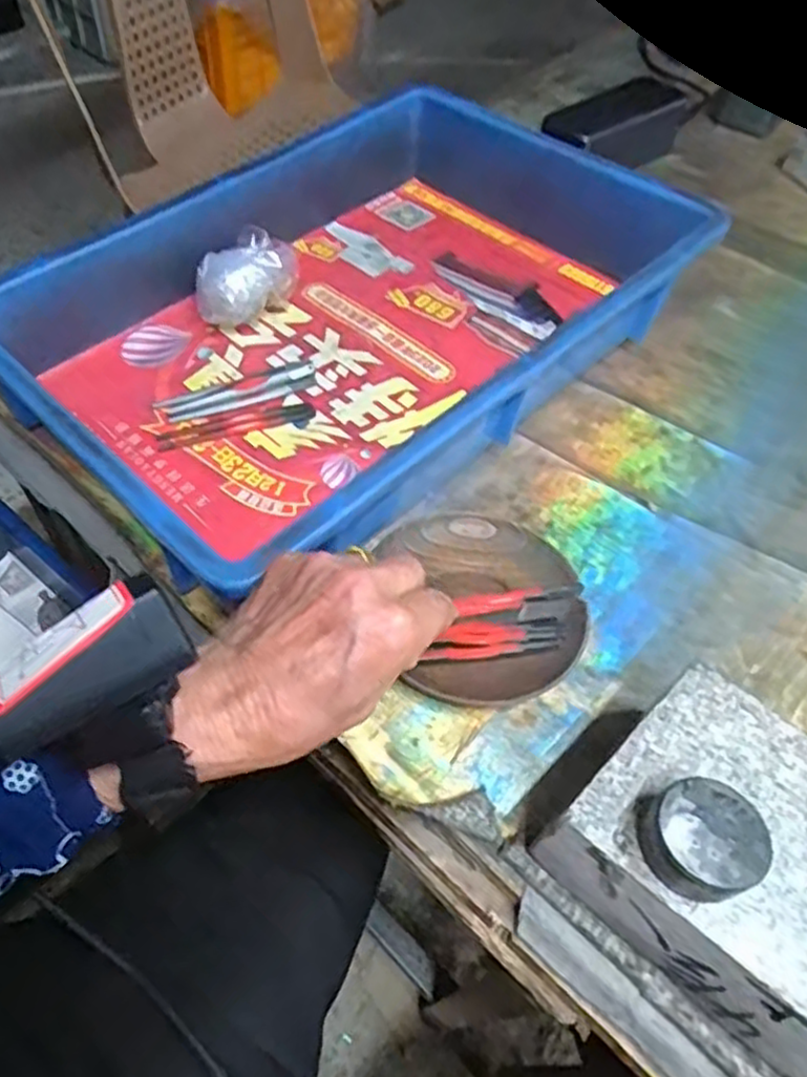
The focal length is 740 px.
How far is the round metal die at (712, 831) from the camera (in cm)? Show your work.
Edges: (637, 839), (770, 839)
Actual span ≈ 4.8 cm
Apparent span = 770 − 637 = 133 px
Depth = focal length × actual span ÷ apparent span = 740 × 4.8 ÷ 133 = 26.7 cm
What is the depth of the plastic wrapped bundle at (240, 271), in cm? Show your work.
Edges: (196, 275), (298, 275)
Actual span ≈ 7.3 cm
Apparent span = 298 − 196 = 102 px
Depth = focal length × actual span ÷ apparent span = 740 × 7.3 ÷ 102 = 53.0 cm
